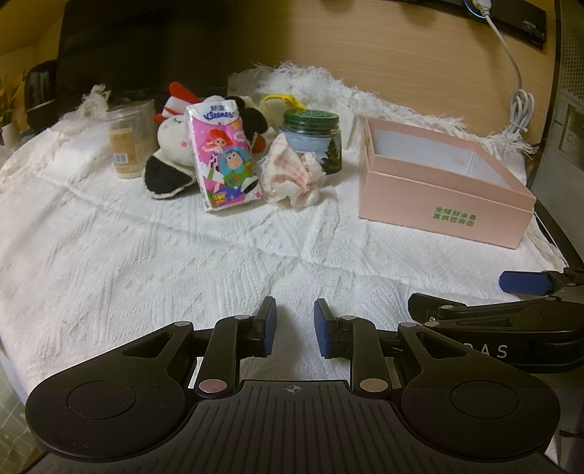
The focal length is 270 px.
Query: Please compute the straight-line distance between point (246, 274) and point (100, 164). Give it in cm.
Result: 33.2cm.
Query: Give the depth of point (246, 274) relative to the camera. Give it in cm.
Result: 19.4cm.
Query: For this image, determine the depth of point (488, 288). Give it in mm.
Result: 189mm.
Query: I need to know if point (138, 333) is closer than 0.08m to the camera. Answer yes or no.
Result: No.
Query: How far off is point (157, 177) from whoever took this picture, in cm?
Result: 27.0cm.
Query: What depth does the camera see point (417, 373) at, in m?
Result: 0.063m.
